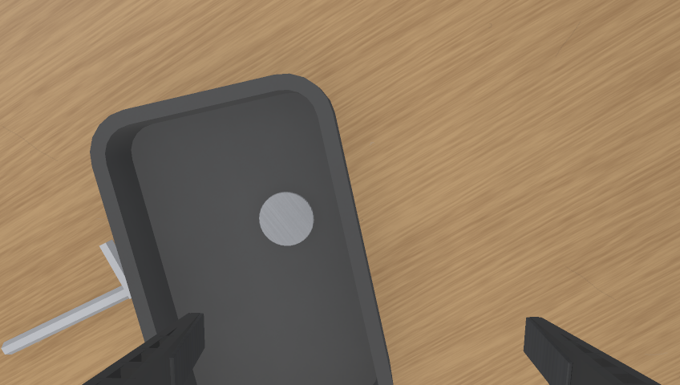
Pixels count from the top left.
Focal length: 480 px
3D distance between the coin at <286, 218> and point <143, 10>: 100 millimeters
depth at the hex key at <78, 311>: 203 millimeters
the hex key at <78, 311> ↔ the tray at <215, 243> distance: 67 millimeters
point <317, 229>–point <355, 85> distance: 61 millimeters
the tray at <215, 243> camera depth: 200 millimeters
depth to the coin at <286, 218>: 195 millimeters
Distance (point <371, 274>, point <300, 365>): 51 millimeters
